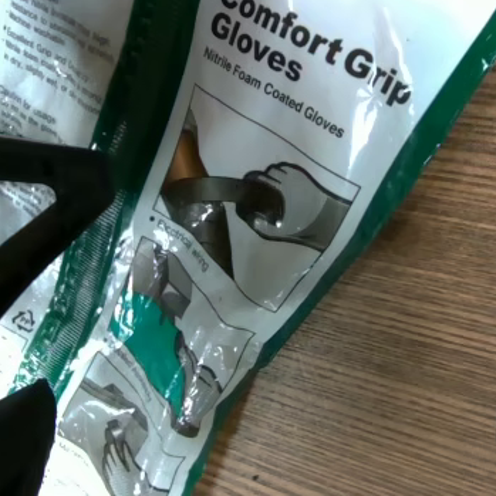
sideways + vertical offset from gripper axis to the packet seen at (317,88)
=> right: 0.4 inches / up: 2.3 inches
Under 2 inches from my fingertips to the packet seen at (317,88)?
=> no
